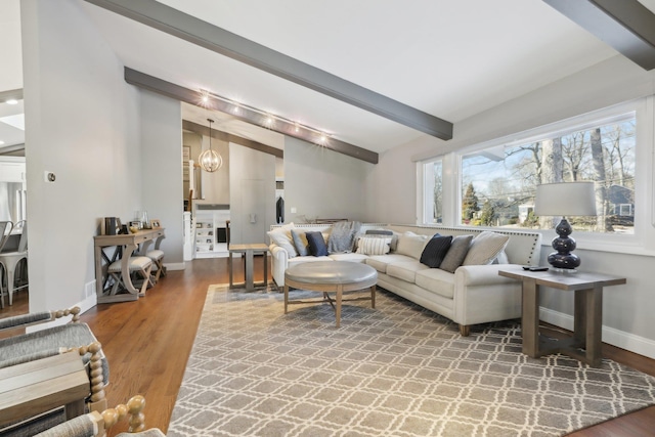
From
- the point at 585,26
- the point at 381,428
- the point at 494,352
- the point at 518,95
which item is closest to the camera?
the point at 381,428

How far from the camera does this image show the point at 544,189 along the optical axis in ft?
8.05

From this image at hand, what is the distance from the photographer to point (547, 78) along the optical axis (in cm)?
287

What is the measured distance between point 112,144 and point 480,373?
5.17 metres

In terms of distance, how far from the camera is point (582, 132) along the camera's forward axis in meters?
2.89

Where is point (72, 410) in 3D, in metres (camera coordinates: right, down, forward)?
(-0.85, 0.64, 1.06)

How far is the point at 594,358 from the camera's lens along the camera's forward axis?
2.17m

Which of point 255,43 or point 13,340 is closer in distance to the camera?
point 13,340

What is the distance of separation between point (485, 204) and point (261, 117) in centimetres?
402

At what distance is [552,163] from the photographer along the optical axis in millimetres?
3193

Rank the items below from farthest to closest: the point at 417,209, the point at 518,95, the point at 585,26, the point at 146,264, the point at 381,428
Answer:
the point at 417,209
the point at 146,264
the point at 518,95
the point at 585,26
the point at 381,428

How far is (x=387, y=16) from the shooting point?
102 inches

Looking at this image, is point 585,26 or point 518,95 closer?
point 585,26

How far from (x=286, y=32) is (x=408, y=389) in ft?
10.6

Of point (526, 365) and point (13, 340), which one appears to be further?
point (526, 365)

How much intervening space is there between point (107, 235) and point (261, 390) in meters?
3.26

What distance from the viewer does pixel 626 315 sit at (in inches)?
96.1

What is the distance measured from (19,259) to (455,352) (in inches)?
198

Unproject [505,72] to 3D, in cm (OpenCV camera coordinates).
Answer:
(164, -135, 292)

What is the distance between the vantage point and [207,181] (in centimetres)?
835

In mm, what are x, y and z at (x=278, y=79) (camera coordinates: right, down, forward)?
(-643, -1842, 4172)

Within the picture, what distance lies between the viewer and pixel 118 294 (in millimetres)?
4250

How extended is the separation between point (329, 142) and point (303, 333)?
4.10 metres
